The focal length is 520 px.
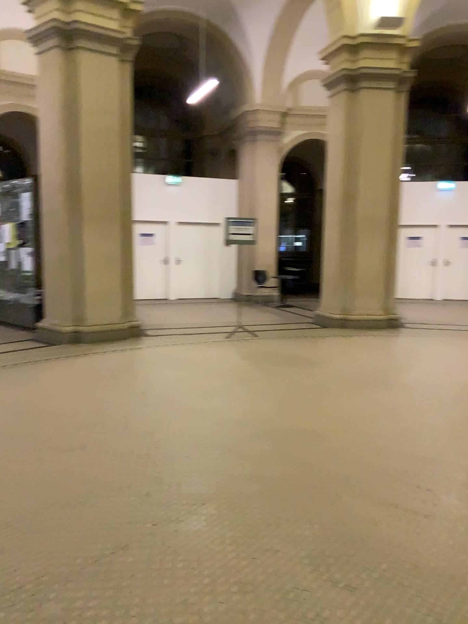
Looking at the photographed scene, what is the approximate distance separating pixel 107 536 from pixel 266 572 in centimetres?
77

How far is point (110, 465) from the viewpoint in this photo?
321 cm

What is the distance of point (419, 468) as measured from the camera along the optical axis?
328cm

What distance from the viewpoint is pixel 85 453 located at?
133 inches

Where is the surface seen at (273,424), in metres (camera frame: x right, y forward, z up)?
(0.31, 4.01, -0.92)

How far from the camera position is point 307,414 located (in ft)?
14.0

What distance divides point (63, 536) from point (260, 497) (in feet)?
3.38

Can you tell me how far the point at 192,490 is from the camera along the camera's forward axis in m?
2.90

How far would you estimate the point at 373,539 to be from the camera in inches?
96.7

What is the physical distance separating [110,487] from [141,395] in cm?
180

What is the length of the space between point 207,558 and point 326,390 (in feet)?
9.37

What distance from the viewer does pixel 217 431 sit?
12.6 feet

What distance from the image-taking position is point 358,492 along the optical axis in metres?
2.91

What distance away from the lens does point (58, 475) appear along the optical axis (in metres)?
3.06

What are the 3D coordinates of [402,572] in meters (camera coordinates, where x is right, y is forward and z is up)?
(0.73, 2.22, -1.15)

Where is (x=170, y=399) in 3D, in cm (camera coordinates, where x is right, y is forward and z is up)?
(-55, 459, -84)
